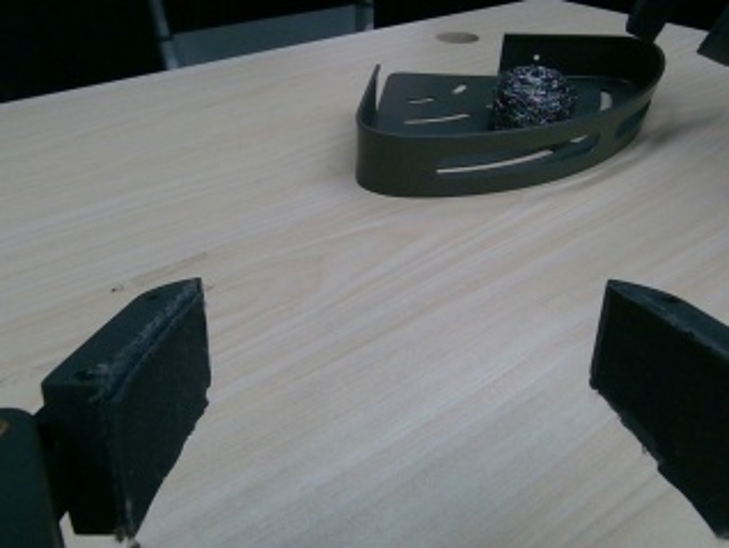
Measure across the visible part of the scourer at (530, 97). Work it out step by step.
True size ≈ 5.7 cm
Opposite edges: (496, 97), (576, 97)
Size in the image = 576 - 496 = 80 px
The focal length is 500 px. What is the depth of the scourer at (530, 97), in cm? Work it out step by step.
Distance from the camera = focal length × true size / size in the image = 500 × 5.7 / 80 = 35.6 cm
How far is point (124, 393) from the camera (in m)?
0.065
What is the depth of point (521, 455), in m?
0.179
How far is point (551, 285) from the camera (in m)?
0.246
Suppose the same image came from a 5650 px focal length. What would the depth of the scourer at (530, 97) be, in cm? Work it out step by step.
Distance from the camera = focal length × true size / size in the image = 5650 × 5.7 / 80 = 402.6 cm
